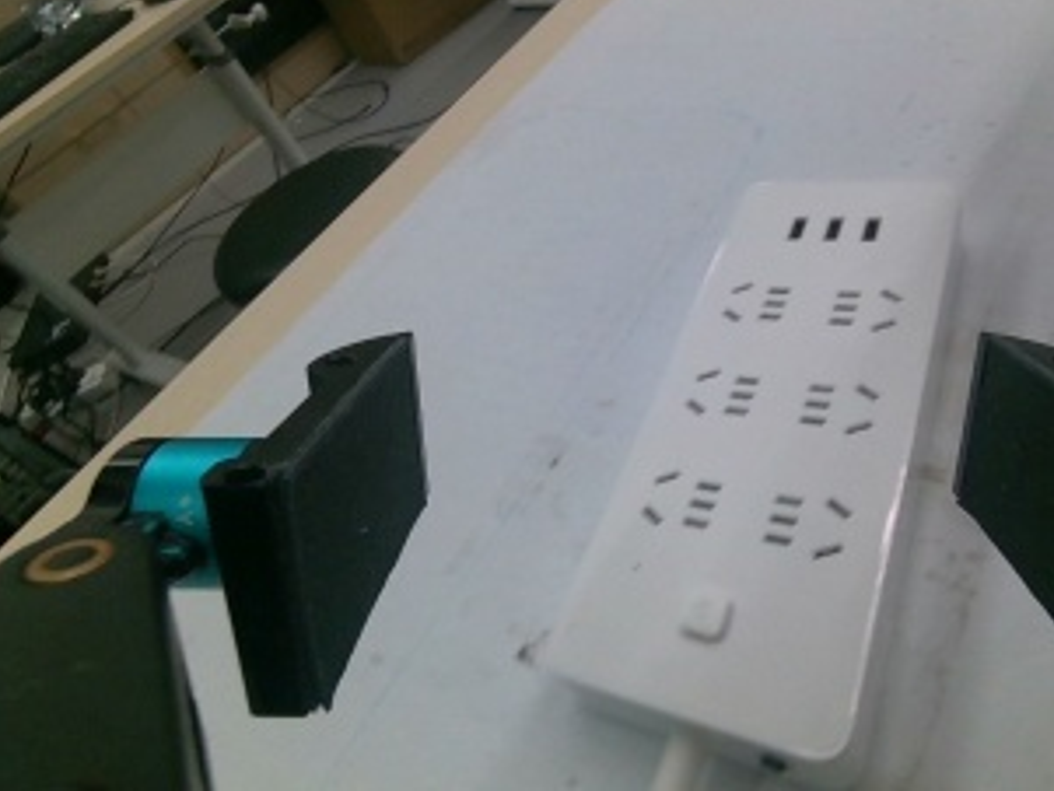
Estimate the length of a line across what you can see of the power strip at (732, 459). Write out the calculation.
True size ≈ 8.4 cm
Endpoints: (635, 443), (900, 489)
Apparent size = sqrt((900 - 635)^2 + (489 - 443)^2) = 269 px
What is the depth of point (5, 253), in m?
1.40
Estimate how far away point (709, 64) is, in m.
0.47
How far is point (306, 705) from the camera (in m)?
0.07
